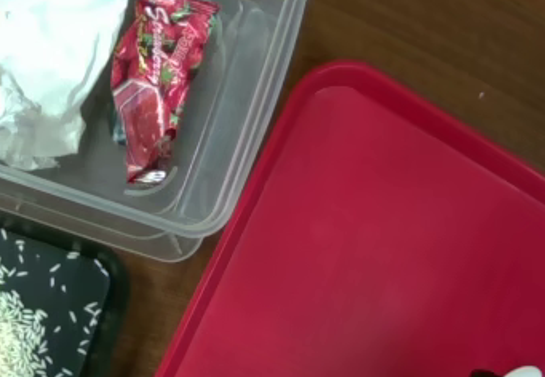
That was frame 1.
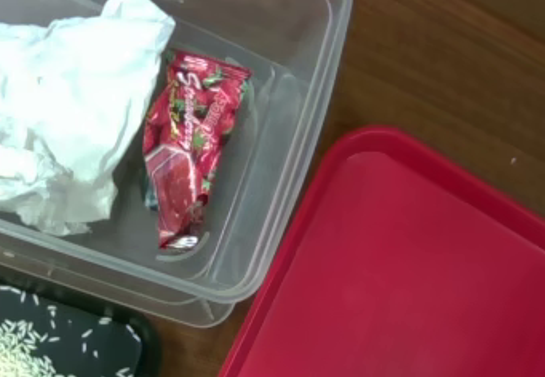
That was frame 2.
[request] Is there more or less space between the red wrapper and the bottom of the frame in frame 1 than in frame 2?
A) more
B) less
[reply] A)
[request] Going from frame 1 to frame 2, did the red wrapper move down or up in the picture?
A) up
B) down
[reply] B)
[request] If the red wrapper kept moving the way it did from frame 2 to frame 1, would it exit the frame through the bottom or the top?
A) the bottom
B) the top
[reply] B)
